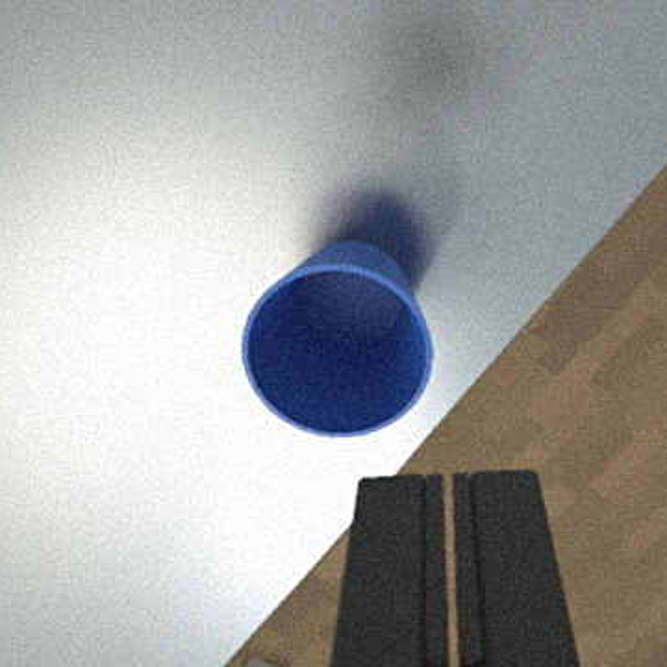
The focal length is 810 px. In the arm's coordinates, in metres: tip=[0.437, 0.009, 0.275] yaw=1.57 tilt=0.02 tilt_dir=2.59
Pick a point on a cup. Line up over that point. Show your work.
Cup: pixel (338, 343)
Going straight down, the gripper lands at: (429, 140)
Offset right in the image: about -0.053 m
Offset up in the image: about -0.107 m
Image right, in the arm's axes = (cos(yaw), sin(yaw)) = (cos(1.57), sin(1.57)) = (0.001, 1.000)
Image up, in the arm's axes = (-sin(yaw), cos(yaw)) = (-1.000, 0.001)
Move = offset right * image right + offset up * image up = -0.053 * (0.001, 1.000) + (-0.107) * (-1.000, 0.001) = (0.107, -0.053) m
New position = tip + move = (0.437, 0.009) + (0.107, -0.053) = (0.544, -0.044) m
Length of the move = sqrt(0.107^2 + (-0.053)^2) = 0.119 m
Lined up before the move (within 0.02 m)? 0.119 >= 0.02, so no
